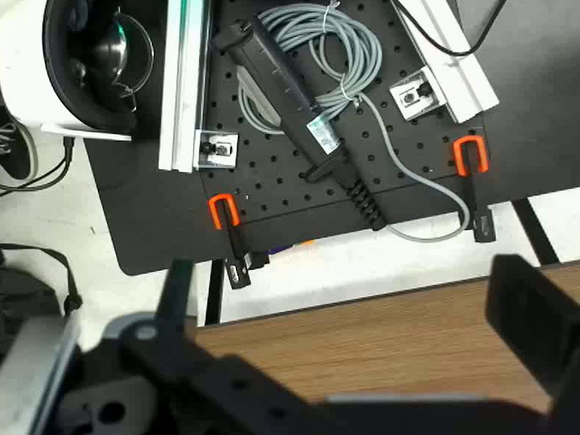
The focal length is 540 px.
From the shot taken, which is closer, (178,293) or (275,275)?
(178,293)

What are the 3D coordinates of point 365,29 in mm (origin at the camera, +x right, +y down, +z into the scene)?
(76, -190, 551)

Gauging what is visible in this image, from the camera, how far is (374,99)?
57.4 cm

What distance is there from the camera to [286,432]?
7.9 centimetres

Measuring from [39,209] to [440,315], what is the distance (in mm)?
1234

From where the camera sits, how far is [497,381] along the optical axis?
0.640 m

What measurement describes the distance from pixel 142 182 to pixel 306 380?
1.047 feet

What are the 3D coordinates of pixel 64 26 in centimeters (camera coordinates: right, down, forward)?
(-20.6, -17.5, 48.2)

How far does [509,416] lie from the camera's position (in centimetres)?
9.1

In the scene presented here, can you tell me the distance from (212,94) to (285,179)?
12.7 centimetres

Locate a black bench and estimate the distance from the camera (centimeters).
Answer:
(563, 95), 55.0 centimeters

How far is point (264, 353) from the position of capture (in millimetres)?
683

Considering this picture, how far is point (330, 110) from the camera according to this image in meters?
0.571

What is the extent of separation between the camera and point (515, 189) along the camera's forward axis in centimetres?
57.6

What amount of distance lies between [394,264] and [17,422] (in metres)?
1.290

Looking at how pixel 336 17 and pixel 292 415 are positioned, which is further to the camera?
pixel 336 17

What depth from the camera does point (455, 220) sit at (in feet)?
4.216

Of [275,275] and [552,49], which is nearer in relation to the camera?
[552,49]
